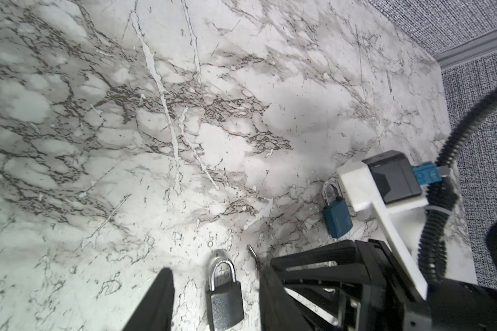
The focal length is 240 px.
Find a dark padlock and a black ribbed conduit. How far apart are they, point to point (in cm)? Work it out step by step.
Dark padlock: pixel (224, 296), depth ≈ 20.0 cm
Black ribbed conduit: pixel (432, 268), depth ≈ 17.1 cm
Difference across the image ≈ 15.3 cm
Depth difference = 20.0 - 17.1 = 2.9 cm
Straight-line distance = √(difference across the image² + depth difference²) = √(15.3² + 2.9²) = 15.6 cm
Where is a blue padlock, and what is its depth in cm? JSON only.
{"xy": [336, 210], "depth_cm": 28.9}
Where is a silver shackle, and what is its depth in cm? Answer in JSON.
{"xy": [220, 259], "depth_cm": 21.0}
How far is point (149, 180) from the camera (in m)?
0.196
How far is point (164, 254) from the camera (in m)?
0.192
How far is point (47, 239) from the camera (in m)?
0.156
